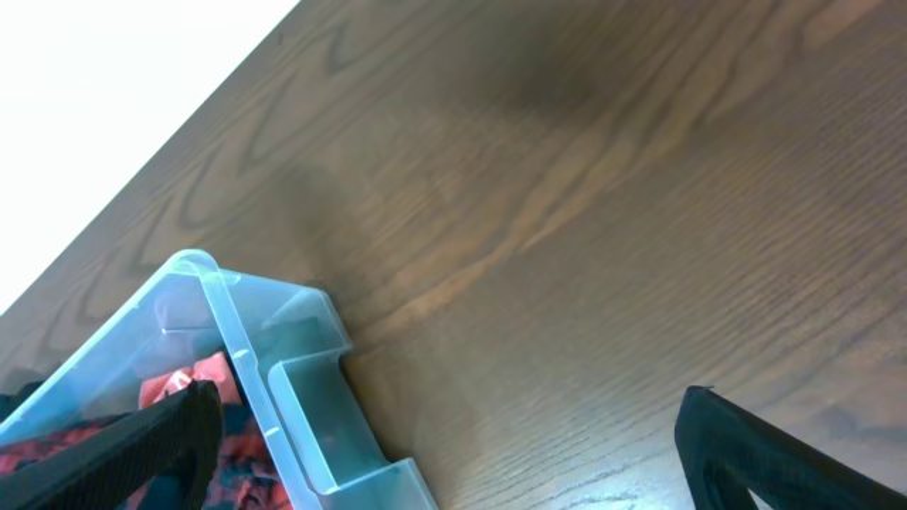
lateral correction for the container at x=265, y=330: left by 5 inches
required lateral move for the pink cloth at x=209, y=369: left
the container forward distance from tips along the approach axis: 8 inches
